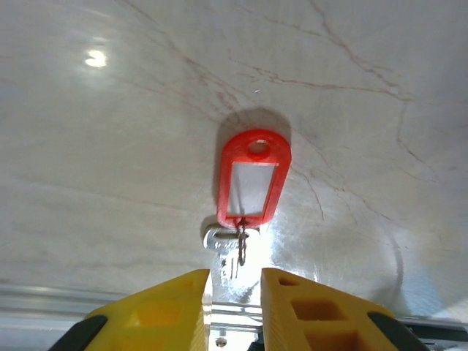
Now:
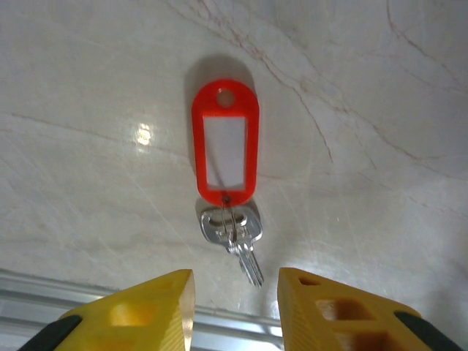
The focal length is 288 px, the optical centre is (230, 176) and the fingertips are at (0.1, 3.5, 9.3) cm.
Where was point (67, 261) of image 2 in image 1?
[67, 274]
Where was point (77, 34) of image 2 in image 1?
[99, 124]
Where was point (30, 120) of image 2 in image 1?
[36, 183]
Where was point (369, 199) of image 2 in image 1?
[346, 241]
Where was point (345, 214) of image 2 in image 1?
[324, 248]
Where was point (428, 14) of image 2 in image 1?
[428, 135]
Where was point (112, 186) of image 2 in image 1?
[120, 228]
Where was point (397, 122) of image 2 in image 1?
[382, 198]
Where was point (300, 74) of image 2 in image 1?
[312, 165]
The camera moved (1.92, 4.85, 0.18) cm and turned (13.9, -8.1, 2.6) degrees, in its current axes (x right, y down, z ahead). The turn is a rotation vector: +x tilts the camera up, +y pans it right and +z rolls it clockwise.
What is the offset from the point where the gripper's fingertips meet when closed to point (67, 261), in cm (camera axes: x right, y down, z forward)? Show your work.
Match in image 1: (67, 274)
Lens distortion: small
Corrected for the turn = (67, 274) rotated by (-13.9, 8.1, -2.6) degrees = (108, 357)
Parallax in y = 357 - 261 = 96 px
Pixels from centre = 357 - 176 = 181 px
Depth = (focal length * move down - pixels from centre * move ahead) / parallax = (288 * 4.85 - 181 * 0.18) / 96 = (1396.8 - 32.58) / 96 = 1364.22 / 96 = 14.2 cm
Right of the camera = (x - centre x) * depth / focal length = (67 - 230) * 14.2 / 288 = -8.0 cm
Down from the camera = (y - centre y) * depth / focal length = (261 - 176) * 14.2 / 288 = 4.2 cm
Offset = (right, down, depth) - fingertips = (-8.0, 4.2, 14.2) - (0.1, 3.5, 9.3) = (-8.1, 0.7, 4.9) cm
Would closing now pinch that exact spot? no
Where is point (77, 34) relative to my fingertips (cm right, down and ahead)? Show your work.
Match in image 1: (99, 124)
Lens distortion: small
Corrected for the turn = (99, 124) rotated by (-13.9, 8.1, -2.6) degrees = (146, 200)
Parallax in y = 200 - 34 = 166 px
Pixels from centre = 200 - 176 = 24 px
Depth = (focal length * move down - pixels from centre * move ahead) / parallax = (288 * 4.85 - 24 * 0.18) / 166 = (1396.8 - 4.32) / 166 = 1392.48 / 166 = 8.4 cm
Right of the camera = (x - centre x) * depth / focal length = (77 - 230) * 8.4 / 288 = -4.5 cm
Down from the camera = (y - centre y) * depth / focal length = (34 - 176) * 8.4 / 288 = -4.1 cm
Offset = (right, down, depth) - fingertips = (-4.5, -4.1, 8.4) - (0.1, 3.5, 9.3) = (-4.6, -7.6, -0.9) cm
Would closing now pinch that exact spot? no
